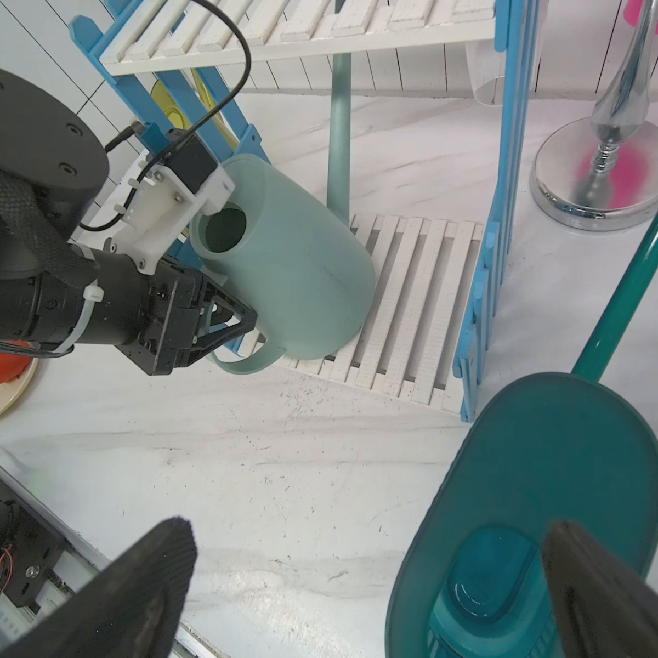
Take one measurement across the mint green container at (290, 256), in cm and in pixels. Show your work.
True size ≈ 18.8 cm
Edges: (263, 160), (302, 359)
Apparent size = √((302 − 263)² + (359 − 160)²) = 203 px
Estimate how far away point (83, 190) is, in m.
0.16
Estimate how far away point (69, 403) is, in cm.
52.0
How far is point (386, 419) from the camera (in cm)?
38.8
